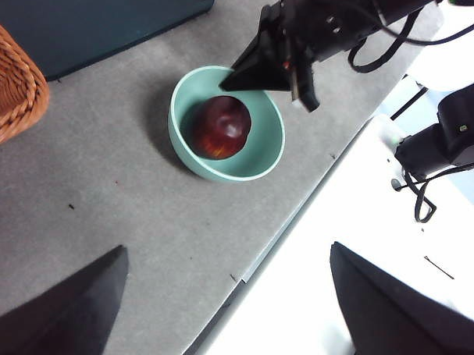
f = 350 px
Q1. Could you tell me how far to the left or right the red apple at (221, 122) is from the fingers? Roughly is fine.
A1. Left by 0.01 meters.

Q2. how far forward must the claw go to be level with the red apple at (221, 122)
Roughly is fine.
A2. Approx. 0.22 meters.

